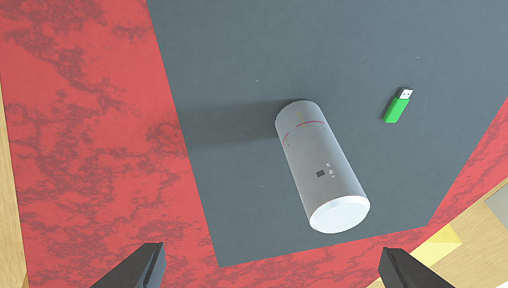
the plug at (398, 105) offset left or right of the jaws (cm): right: 15.5
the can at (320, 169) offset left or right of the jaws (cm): right: 4.8
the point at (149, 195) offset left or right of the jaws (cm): left: 14.3
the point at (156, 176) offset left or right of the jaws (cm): left: 12.7
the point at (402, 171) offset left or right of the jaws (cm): right: 20.9
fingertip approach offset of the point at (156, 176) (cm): 22.7
